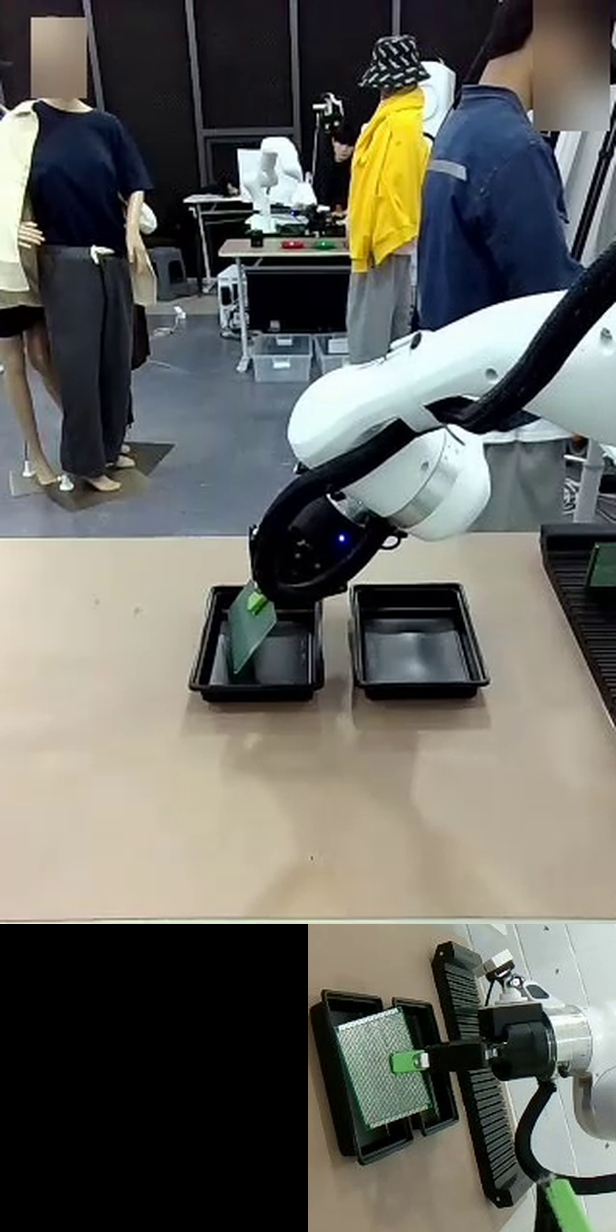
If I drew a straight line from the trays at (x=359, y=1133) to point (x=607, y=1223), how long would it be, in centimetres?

169.8 cm.

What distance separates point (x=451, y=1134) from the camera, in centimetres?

88.1 cm.

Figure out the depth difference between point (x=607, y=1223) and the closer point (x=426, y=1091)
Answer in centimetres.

143.5 cm.

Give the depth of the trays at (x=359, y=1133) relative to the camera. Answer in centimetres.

58.7 cm.

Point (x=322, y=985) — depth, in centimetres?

62.3 cm.

